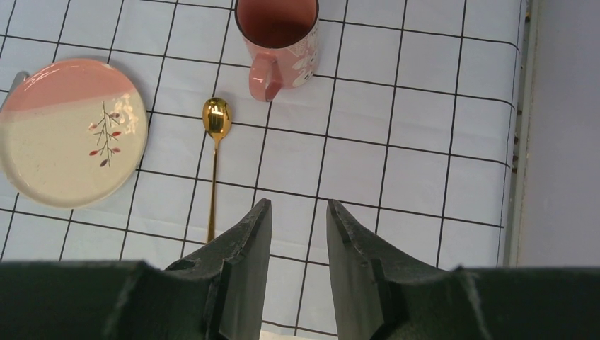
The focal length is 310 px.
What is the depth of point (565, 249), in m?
0.333
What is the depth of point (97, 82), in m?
0.424
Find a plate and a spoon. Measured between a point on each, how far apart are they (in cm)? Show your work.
Plate: pixel (73, 120), depth ≈ 42.1 cm
Spoon: pixel (215, 110), depth ≈ 39.4 cm
Offset in the image plane ≈ 20.6 cm
Depth offset = 42.1 − 39.4 = 2.7 cm
Total distance = √(offset in the image plane² + depth offset²) = √(20.6² + 2.7²) = 20.8 cm
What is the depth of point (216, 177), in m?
0.409
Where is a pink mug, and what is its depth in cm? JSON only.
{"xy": [278, 23], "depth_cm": 37.4}
